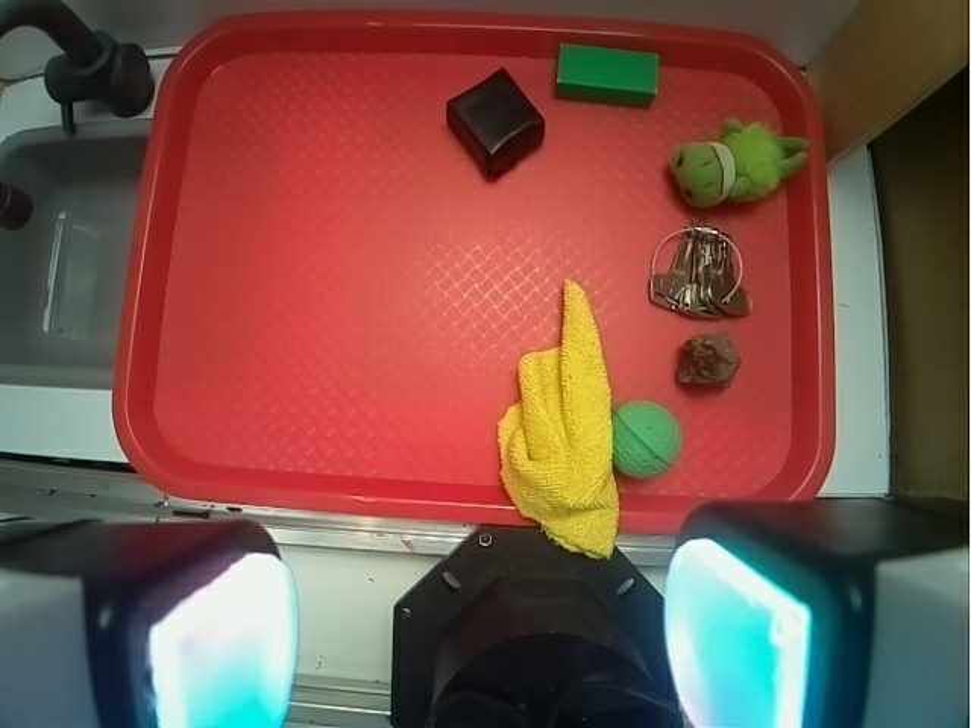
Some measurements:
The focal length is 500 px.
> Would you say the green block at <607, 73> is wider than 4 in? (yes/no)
No.
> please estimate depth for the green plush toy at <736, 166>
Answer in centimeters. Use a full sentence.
In camera coordinates, the green plush toy at <736, 166> has a depth of 30.2 cm.
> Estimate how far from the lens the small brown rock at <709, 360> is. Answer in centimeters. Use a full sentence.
The camera sees the small brown rock at <709, 360> at a depth of 29.6 cm.
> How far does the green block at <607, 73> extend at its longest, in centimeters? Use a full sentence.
The estimate for the length of the green block at <607, 73> is 6.8 cm.
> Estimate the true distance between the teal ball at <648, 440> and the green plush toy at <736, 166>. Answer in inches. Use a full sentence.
The teal ball at <648, 440> and the green plush toy at <736, 166> sit about 7.1 in from each other.
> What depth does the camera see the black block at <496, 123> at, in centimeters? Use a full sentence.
From the viewpoint of this photo, the black block at <496, 123> is 31.0 cm away.
